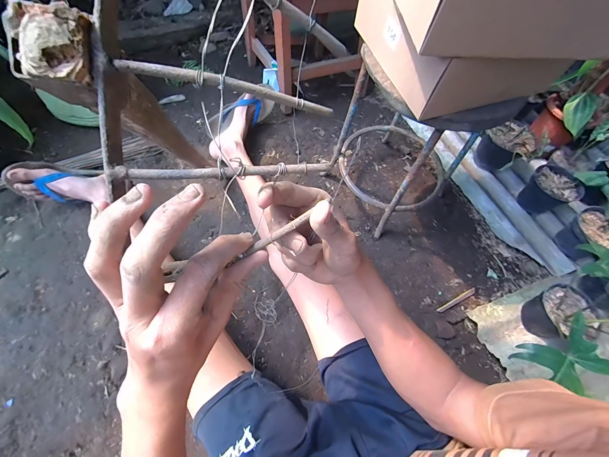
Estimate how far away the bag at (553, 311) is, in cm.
62.6
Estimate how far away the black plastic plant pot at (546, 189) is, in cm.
78.2
